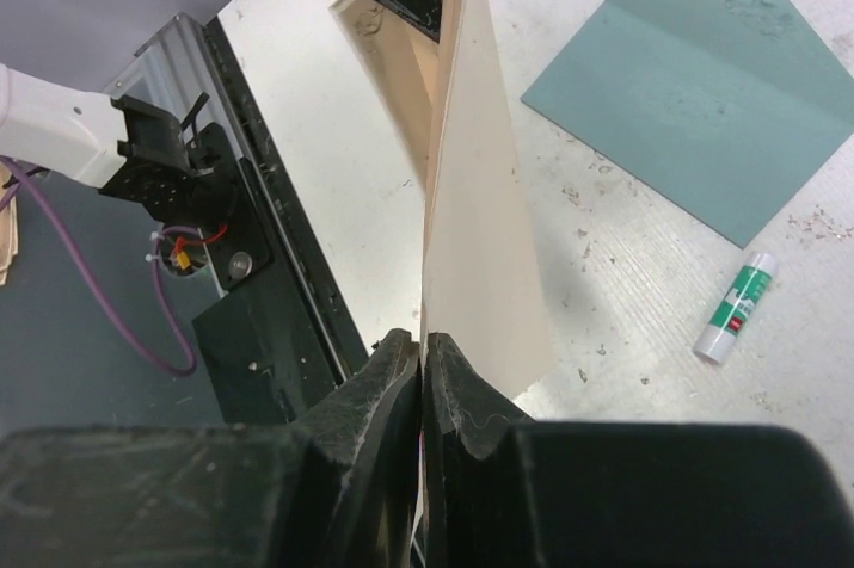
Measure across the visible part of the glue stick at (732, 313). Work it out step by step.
True size: about 8.3 cm
Endpoints: (705, 358), (768, 254)
Size in pixels = sqrt((768 - 705)^2 + (358 - 254)^2) = 122 px
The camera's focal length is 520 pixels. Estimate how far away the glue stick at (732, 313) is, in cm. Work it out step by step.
Distance from the camera = focal length * true size / size in pixels = 520 * 8.3 / 122 = 35.4 cm
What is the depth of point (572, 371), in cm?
40.3
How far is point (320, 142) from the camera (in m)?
0.544
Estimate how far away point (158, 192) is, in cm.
47.1
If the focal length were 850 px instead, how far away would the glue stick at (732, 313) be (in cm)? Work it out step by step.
Distance from the camera = focal length * true size / size in pixels = 850 * 8.3 / 122 = 57.8 cm
